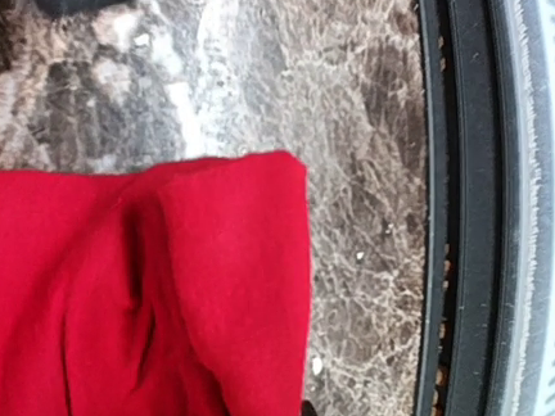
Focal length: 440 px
The point at (212, 78) is at a depth of 10.4 centimeters.
In camera coordinates, the point at (395, 405) has a depth of 13.6 centimeters.
The z-distance from the camera to the point at (281, 244) is 7.5 centimeters.
Looking at the point at (312, 43) and the point at (280, 171), the one further back is the point at (312, 43).
